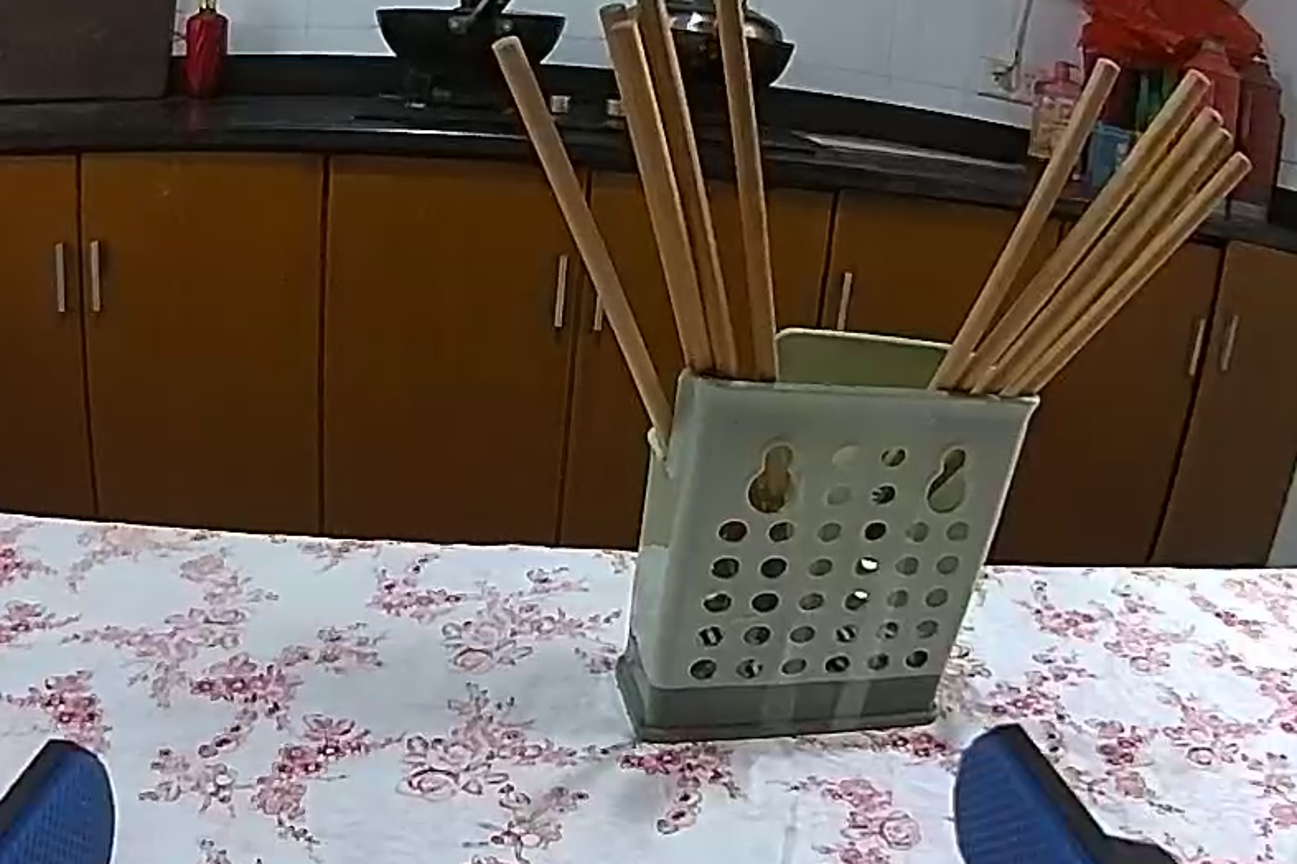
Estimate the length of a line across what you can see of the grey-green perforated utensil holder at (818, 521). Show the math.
Physical size ≈ 16.1 cm
Edge pixels: (747, 736), (873, 337)
Apparent size = √((873 − 747)² + (736 − 337)²) = 418 px
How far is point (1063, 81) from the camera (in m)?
1.864
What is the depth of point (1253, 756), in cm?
35.8
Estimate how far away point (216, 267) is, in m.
1.433
